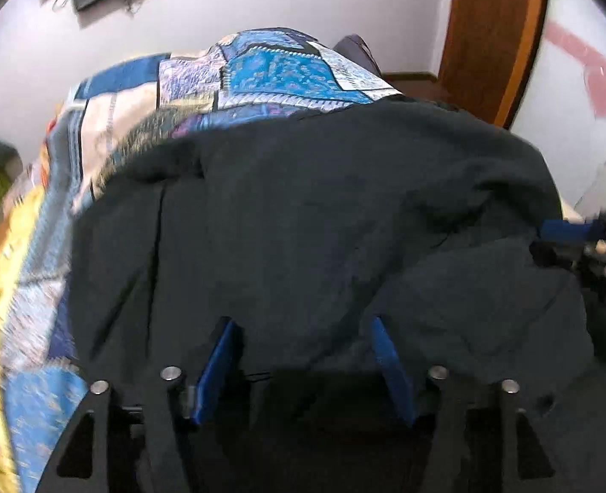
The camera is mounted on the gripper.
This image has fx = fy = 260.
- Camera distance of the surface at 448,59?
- Looks like 144.5 centimeters.
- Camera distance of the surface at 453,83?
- Looks like 152.8 centimeters.
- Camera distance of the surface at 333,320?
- Looks like 11.3 centimeters.
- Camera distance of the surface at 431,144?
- Looks like 14.9 centimeters.
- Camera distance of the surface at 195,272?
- Looks like 13.6 centimeters.
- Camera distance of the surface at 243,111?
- Looks like 27.0 centimeters.
